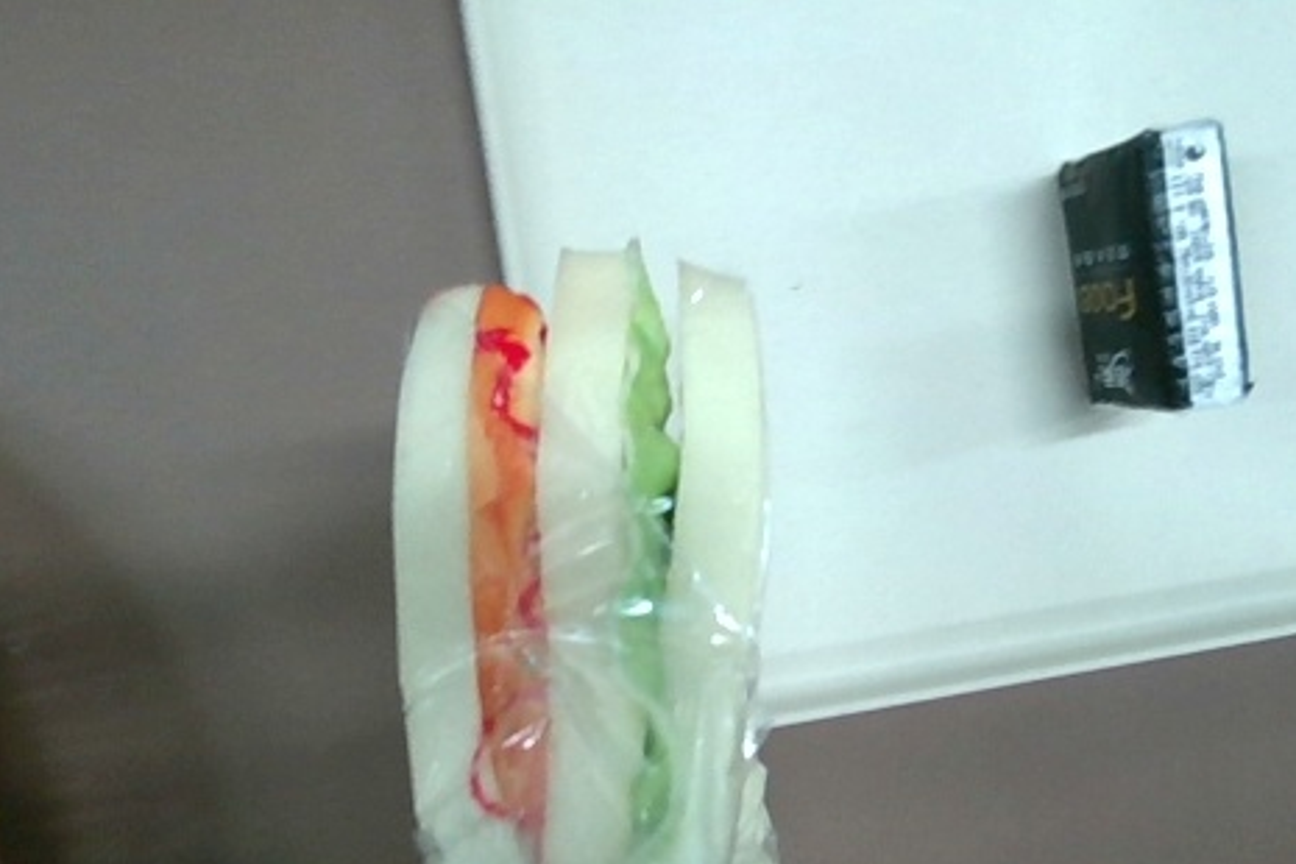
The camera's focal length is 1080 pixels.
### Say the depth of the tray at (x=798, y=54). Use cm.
31.2 centimetres

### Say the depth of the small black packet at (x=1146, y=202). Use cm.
28.0 centimetres

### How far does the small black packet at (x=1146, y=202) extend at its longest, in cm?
7.1 centimetres

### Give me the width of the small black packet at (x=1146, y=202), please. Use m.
0.046 metres

